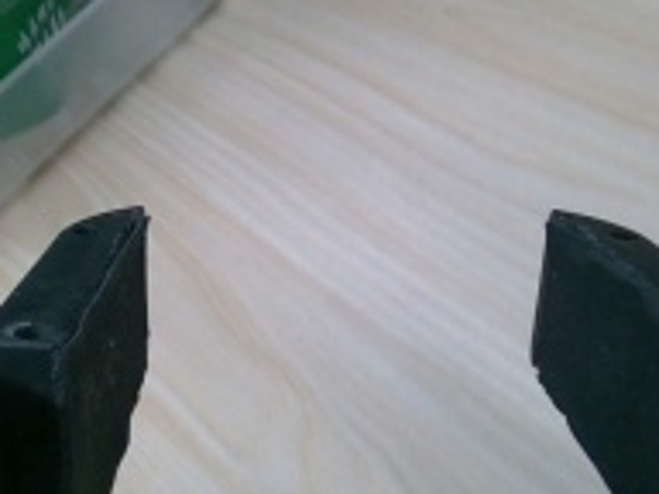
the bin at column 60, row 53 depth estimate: 28.2 centimetres
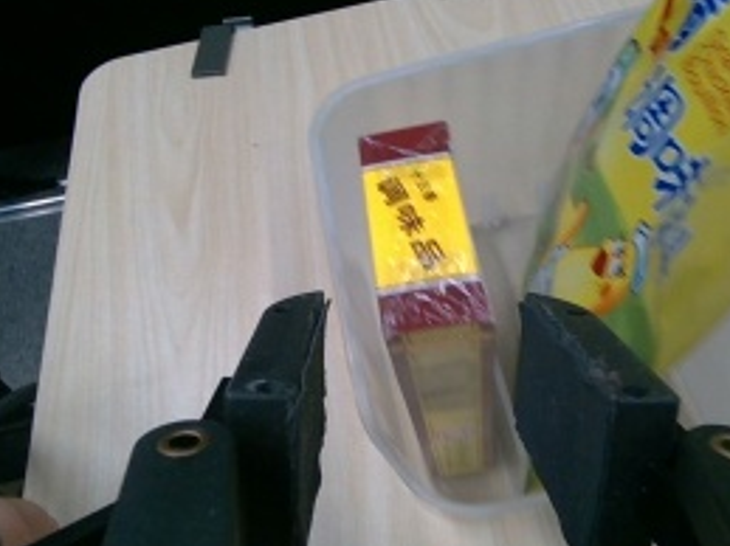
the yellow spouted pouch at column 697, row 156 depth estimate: 13.8 centimetres
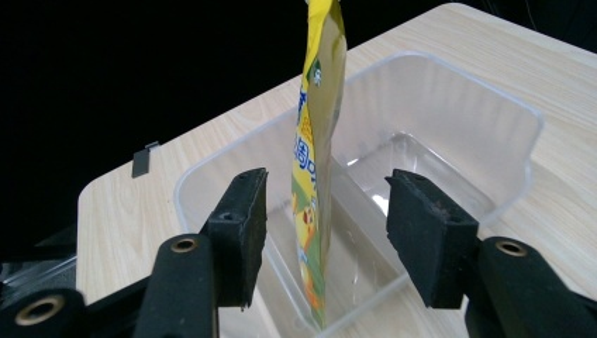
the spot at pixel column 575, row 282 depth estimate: 21.3 centimetres
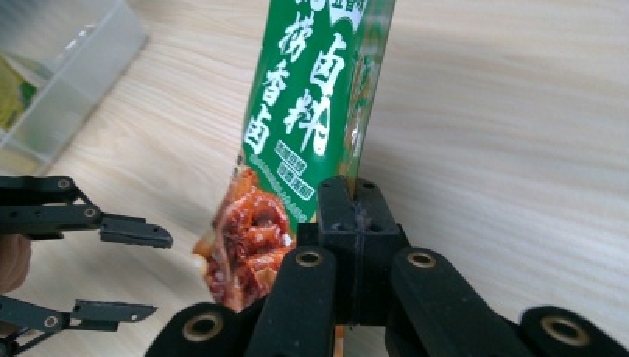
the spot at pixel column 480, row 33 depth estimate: 25.4 centimetres
